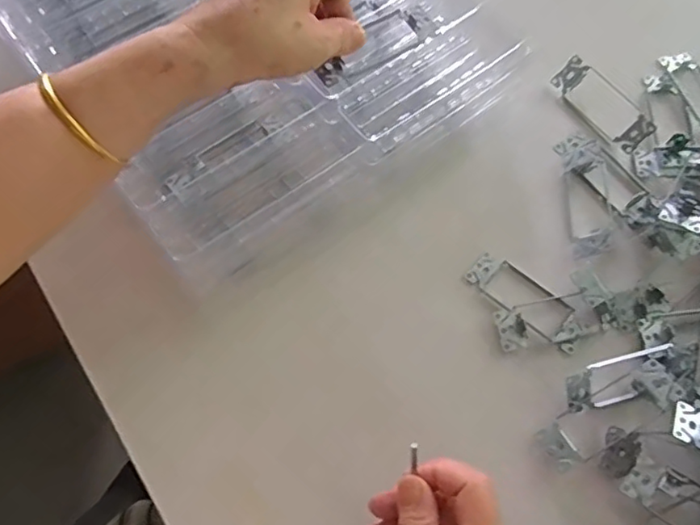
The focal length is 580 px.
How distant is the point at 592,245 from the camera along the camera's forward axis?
0.483 m

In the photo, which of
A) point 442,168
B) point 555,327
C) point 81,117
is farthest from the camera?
point 442,168

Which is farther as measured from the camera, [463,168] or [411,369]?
[463,168]

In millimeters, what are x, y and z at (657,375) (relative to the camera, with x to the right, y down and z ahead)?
(227, 84, 423)

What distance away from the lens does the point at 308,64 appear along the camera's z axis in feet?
1.202

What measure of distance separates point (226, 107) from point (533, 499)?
389 mm

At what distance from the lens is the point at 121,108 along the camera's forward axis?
0.328 meters

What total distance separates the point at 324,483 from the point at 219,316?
0.157 metres

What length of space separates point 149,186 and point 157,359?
13.7 centimetres

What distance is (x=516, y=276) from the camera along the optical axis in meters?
0.485

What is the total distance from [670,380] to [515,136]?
0.247 meters

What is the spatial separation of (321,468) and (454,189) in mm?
258

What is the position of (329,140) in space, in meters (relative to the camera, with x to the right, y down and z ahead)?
(-0.017, -0.099, 0.472)

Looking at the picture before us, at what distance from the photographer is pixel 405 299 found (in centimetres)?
48.3

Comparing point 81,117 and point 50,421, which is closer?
point 81,117

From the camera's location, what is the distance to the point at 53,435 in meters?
1.074

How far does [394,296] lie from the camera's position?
48.4 centimetres

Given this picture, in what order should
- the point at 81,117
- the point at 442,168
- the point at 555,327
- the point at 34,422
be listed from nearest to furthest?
the point at 81,117 < the point at 555,327 < the point at 442,168 < the point at 34,422

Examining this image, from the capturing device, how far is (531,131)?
1.768 ft

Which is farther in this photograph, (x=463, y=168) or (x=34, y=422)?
(x=34, y=422)

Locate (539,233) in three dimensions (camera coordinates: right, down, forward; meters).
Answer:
(0.165, -0.026, 0.500)

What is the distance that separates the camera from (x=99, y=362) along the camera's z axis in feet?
1.485

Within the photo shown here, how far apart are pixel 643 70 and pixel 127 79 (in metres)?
0.495
